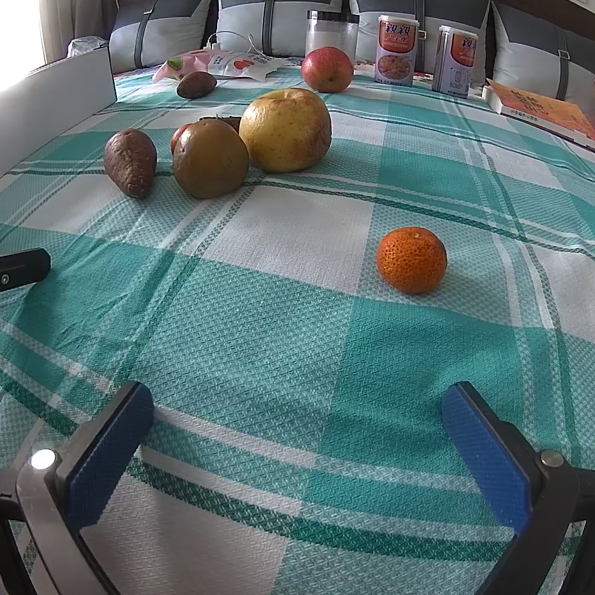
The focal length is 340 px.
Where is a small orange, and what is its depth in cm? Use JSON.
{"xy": [412, 257], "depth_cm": 13.3}
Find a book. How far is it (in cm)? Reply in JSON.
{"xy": [560, 117], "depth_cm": 38.3}
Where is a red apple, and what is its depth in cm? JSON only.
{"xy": [326, 67], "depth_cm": 36.2}
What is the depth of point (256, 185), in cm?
20.9
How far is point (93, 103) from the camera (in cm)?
38.6
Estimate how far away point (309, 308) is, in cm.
13.8
